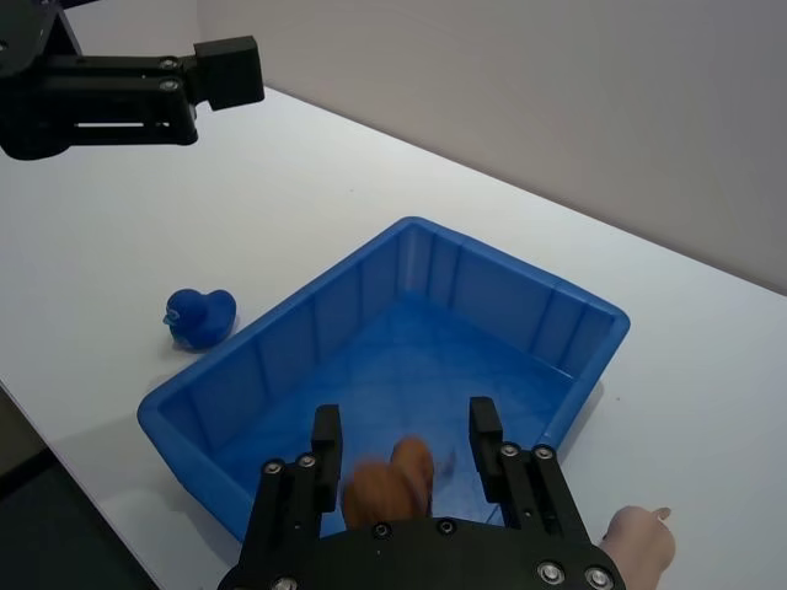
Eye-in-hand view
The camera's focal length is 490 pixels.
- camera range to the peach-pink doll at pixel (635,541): 22.9 centimeters
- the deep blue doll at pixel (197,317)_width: 4.9 centimeters
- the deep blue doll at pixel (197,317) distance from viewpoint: 34.4 centimeters
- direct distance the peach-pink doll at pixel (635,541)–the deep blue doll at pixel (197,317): 29.7 centimeters
